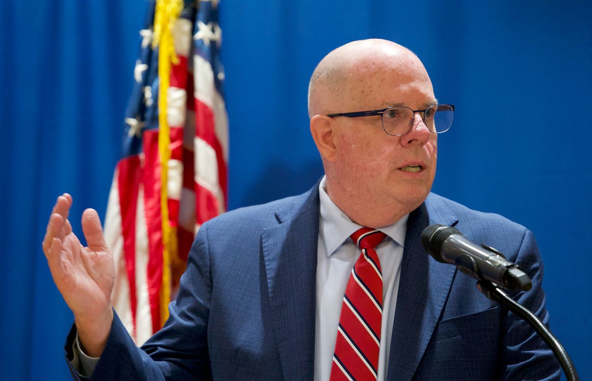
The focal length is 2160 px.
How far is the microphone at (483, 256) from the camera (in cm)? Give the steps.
Opposite edges: (421, 233), (531, 287)
Actual size parallel to the image plane ≈ 14.9 cm
Size in pixels = √((531 - 421)² + (287 - 233)²) = 123 px
Depth = focal length × actual size / size in pixels = 2160 × 14.9 / 123 = 261.7 cm
